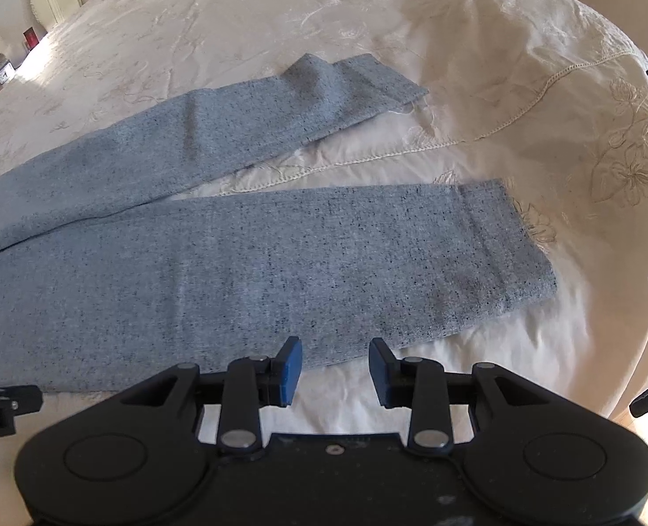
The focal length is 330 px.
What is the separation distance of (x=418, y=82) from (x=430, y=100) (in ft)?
0.152

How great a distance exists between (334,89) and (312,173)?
0.150m

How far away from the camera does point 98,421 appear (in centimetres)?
5.3

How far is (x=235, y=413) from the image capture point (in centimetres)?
6.6

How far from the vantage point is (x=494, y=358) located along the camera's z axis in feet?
0.762

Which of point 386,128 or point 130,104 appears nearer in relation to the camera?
point 386,128

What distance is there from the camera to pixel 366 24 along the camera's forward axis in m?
0.481

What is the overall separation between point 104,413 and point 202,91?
1.492 ft

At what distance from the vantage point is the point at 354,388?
0.232m

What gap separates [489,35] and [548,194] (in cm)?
28.0

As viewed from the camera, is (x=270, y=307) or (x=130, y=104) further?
(x=130, y=104)

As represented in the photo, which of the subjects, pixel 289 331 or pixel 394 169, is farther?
pixel 394 169

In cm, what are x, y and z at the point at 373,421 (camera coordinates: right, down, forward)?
(3.5, 11.6, 22.1)

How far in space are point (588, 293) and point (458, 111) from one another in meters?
0.268

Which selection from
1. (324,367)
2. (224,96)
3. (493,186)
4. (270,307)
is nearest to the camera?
(324,367)

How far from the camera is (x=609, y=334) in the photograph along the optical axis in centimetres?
21.4

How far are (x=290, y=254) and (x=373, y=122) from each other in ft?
0.639

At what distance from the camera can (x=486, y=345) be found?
0.238 metres

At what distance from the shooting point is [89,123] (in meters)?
0.414

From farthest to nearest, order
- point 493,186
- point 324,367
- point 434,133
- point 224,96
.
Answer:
point 224,96
point 434,133
point 493,186
point 324,367

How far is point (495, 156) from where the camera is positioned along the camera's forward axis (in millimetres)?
324

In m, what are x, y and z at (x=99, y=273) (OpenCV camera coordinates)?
(-0.235, 0.009, 0.287)

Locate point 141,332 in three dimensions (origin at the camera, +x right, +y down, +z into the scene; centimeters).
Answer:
(-16.4, 6.1, 26.0)
